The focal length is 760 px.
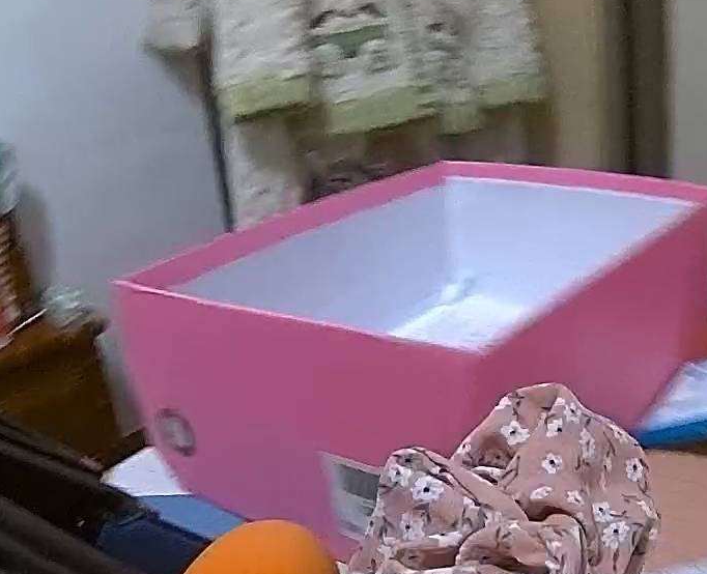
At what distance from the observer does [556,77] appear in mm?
1312

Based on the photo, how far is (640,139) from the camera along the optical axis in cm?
134.9

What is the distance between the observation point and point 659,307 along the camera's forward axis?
369 millimetres

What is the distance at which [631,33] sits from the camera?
1291mm

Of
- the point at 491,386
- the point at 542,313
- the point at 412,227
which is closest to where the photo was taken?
the point at 491,386

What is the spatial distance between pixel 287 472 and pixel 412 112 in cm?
90.0

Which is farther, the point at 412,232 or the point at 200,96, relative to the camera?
the point at 200,96

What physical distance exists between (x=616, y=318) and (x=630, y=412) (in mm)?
62

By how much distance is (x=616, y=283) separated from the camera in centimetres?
31.7

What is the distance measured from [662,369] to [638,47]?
1.080 m

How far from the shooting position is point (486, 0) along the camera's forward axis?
1187 millimetres

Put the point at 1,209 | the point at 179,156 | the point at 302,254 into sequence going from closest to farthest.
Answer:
the point at 302,254 → the point at 1,209 → the point at 179,156

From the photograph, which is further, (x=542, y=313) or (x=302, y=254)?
(x=302, y=254)

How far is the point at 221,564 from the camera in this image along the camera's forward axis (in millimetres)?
187

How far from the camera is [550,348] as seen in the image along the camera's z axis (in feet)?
0.906

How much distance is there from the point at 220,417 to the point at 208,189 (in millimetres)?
1454

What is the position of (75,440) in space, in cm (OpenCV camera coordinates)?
(-45.1, 22.6, 116.9)

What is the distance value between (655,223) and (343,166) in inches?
46.74

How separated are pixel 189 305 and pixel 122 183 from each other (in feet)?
4.438

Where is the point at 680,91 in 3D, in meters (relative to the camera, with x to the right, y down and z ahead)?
(0.474, -0.313, 1.069)

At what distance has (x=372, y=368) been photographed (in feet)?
0.811

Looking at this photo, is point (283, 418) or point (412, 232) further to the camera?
point (412, 232)

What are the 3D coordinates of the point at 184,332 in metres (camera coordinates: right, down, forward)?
(-0.070, 0.017, 0.313)
